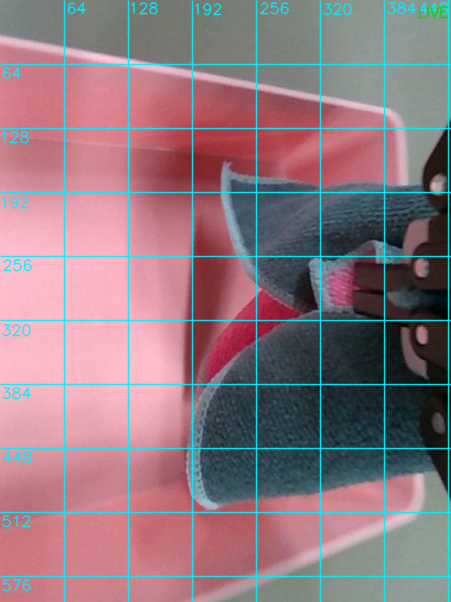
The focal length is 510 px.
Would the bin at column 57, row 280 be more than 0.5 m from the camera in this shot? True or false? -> False
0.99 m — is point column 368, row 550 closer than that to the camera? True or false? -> True
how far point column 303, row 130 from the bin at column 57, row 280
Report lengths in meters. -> 0.177
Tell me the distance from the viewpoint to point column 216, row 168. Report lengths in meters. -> 0.343
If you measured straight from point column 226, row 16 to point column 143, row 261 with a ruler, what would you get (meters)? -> 0.191
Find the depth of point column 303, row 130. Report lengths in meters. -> 0.312
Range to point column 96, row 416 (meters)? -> 0.304
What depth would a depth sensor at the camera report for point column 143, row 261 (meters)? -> 0.317
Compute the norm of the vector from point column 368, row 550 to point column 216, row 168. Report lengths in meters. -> 0.328
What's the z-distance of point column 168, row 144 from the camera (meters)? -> 0.318
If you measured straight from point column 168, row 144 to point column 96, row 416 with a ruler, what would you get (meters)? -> 0.175
